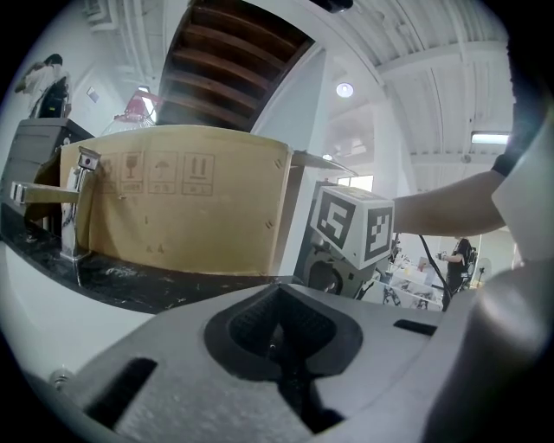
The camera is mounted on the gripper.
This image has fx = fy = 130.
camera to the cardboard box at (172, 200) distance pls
Its depth is about 18.0 cm.
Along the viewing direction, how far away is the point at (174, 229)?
I'd say 19.2 cm.
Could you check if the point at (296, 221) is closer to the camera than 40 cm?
No.
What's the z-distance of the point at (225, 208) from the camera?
It's roughly 22.1 cm from the lens.
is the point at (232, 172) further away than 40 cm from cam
No.
